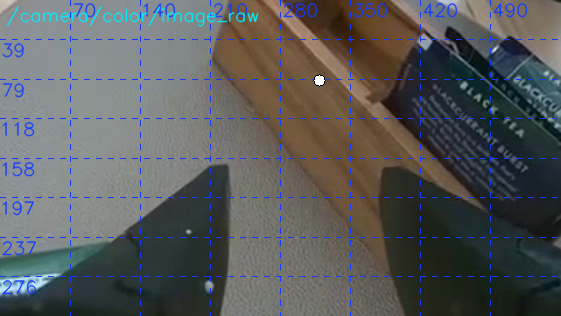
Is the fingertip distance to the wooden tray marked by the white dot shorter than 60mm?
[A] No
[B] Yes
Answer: [A]
